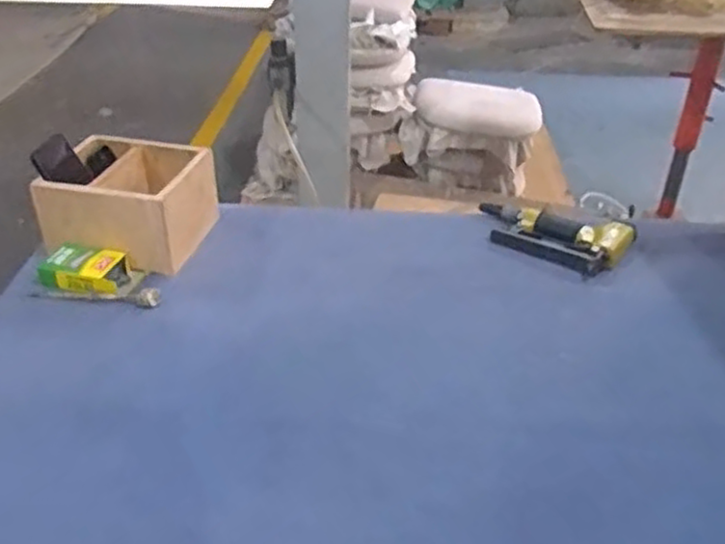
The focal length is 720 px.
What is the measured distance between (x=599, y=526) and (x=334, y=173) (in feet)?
3.767

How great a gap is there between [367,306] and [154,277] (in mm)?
326

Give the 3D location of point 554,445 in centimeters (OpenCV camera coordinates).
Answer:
(21.8, 19.7, 83.5)

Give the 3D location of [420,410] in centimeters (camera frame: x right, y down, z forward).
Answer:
(6.9, 16.8, 88.2)

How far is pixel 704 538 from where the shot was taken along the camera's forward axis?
733 mm

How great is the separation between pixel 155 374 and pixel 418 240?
0.485 metres

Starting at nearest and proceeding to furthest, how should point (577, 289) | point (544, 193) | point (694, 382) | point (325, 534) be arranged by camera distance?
point (325, 534) < point (694, 382) < point (577, 289) < point (544, 193)

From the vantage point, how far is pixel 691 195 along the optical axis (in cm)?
179.6

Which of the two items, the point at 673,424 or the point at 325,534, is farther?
the point at 673,424

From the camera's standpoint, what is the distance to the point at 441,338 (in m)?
0.989

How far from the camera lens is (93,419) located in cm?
81.8

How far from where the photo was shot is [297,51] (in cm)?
164.6

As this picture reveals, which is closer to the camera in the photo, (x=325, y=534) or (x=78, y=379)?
(x=325, y=534)

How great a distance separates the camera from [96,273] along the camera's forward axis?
1.038 meters

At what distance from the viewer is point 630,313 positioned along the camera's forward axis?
3.400 feet

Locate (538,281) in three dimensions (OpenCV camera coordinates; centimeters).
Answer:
(26.4, 1.3, 110.0)

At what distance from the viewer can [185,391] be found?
874 mm

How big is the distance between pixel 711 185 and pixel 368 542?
4.609 feet

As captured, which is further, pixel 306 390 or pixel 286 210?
pixel 286 210

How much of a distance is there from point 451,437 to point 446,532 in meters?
0.128

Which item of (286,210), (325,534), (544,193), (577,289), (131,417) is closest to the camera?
(325,534)

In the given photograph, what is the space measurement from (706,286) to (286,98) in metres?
1.002

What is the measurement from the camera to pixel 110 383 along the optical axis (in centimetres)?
87.1
